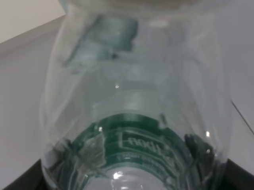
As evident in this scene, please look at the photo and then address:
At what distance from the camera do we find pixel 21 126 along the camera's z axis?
1.247 ft

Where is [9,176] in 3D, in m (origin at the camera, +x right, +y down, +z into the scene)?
(-0.178, 0.123, 0.368)

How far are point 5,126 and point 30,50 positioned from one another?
0.411 feet

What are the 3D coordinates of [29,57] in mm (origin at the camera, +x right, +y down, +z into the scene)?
(-153, -59, 380)

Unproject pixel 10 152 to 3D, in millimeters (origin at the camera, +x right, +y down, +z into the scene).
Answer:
(-180, 88, 374)

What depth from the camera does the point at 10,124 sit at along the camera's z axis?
380 mm

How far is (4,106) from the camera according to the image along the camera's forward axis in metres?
0.381

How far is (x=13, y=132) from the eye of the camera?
1.241 ft

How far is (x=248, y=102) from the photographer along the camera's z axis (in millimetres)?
336

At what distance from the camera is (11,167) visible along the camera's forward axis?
370 mm

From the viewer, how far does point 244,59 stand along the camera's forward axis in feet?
1.155

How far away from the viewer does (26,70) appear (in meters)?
0.388

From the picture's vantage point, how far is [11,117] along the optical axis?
15.00 inches
